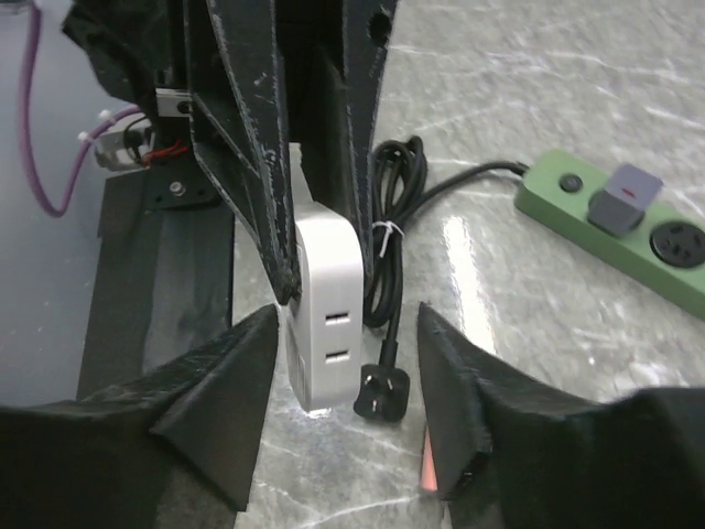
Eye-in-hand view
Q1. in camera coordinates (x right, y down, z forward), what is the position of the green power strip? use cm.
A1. (14.1, -4.7, 31.3)

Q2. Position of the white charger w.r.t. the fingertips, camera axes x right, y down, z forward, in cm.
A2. (-0.5, -0.2, -2.3)

